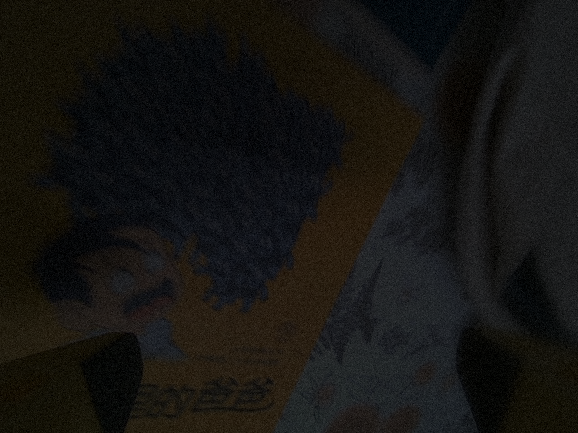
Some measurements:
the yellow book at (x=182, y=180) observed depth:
0.12m
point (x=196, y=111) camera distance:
0.11m
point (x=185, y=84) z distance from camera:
0.11m
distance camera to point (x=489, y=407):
0.08m
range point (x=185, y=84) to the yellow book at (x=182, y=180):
0.03m
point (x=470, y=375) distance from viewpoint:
0.09m
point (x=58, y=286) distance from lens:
0.11m
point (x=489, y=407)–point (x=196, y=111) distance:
0.11m
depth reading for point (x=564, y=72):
0.15m
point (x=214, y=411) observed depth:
0.14m
